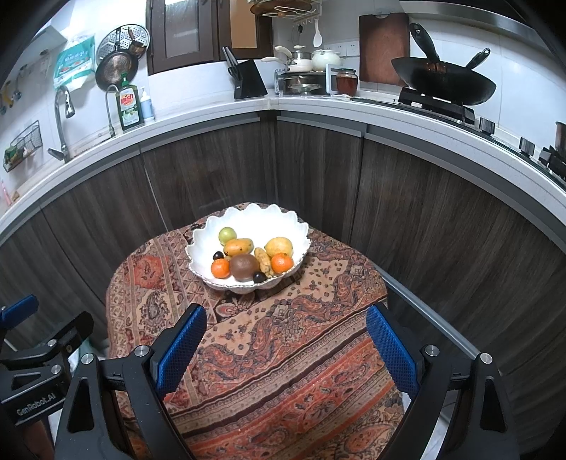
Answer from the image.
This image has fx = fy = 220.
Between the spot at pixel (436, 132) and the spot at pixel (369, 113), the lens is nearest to the spot at pixel (436, 132).
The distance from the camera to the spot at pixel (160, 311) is 40 cm.
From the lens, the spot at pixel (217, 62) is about 83 cm away.
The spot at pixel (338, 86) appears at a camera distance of 81 cm.
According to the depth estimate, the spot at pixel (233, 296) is 44 cm from the camera.
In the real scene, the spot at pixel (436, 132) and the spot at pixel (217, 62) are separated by 115 cm, point to point.
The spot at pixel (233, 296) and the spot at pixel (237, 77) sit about 108 cm from each other.
